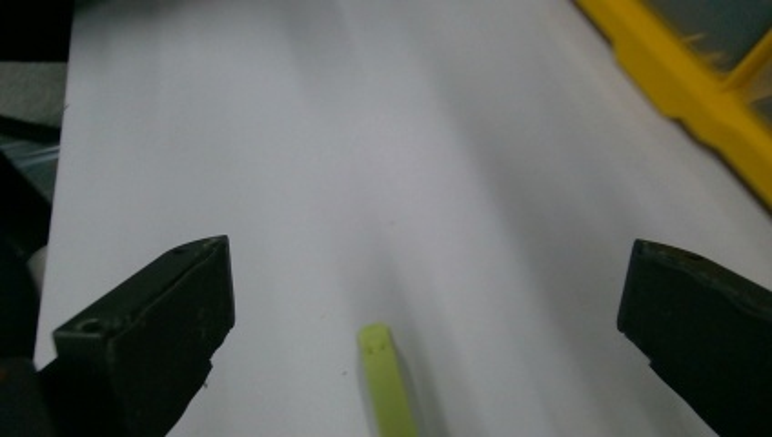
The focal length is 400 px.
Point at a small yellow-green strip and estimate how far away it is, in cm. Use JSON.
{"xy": [388, 383], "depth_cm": 15.4}
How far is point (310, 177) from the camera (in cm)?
21.3
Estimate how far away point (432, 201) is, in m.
0.201
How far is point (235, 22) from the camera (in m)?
0.283
